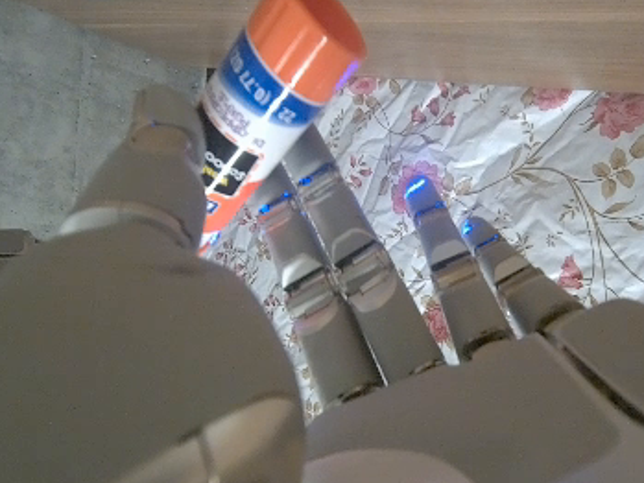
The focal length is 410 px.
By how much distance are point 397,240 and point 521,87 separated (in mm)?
251

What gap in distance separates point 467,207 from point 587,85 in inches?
7.64

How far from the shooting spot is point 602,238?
0.40 metres

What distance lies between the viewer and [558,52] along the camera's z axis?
36.6cm

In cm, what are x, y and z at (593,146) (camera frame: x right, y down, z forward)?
(31.0, -10.2, 42.5)

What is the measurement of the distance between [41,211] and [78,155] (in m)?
0.11

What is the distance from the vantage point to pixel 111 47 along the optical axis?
0.87m

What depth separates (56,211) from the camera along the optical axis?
33.66 inches

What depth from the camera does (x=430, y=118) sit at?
0.57 meters

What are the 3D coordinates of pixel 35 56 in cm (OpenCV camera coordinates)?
(-43.8, -26.8, 80.0)

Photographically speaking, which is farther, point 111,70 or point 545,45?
point 111,70

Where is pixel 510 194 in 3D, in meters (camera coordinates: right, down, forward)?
(0.240, -0.056, 0.492)

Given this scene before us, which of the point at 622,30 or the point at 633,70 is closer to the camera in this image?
the point at 622,30

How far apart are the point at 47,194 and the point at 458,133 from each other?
71.2cm

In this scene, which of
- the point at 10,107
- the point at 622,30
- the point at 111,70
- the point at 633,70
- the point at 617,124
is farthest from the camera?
the point at 111,70

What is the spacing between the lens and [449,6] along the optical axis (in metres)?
0.35

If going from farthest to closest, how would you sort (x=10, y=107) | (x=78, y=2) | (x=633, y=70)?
(x=10, y=107)
(x=78, y=2)
(x=633, y=70)

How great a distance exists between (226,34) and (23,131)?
406 millimetres

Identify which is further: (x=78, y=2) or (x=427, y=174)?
(x=78, y=2)

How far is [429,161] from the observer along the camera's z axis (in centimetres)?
57.3

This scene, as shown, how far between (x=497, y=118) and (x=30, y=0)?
70.2cm

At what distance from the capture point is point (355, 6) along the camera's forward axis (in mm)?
409

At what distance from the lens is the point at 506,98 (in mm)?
497
